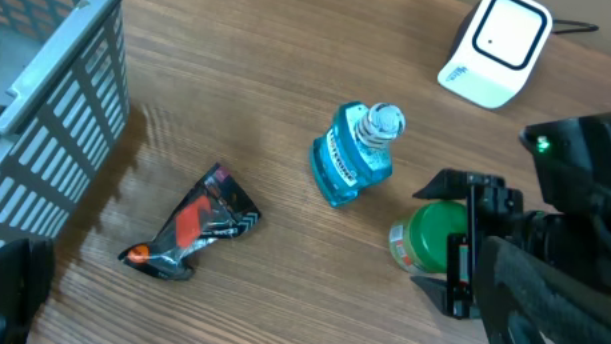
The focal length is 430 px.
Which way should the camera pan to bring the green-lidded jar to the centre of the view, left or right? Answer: Right.
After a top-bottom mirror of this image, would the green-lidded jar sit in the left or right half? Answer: Right.
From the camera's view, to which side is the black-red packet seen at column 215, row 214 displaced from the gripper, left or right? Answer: Left.
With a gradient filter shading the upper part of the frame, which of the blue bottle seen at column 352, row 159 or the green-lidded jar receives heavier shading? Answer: The blue bottle.
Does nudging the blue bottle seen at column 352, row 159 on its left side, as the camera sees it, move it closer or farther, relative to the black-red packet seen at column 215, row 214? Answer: Farther.
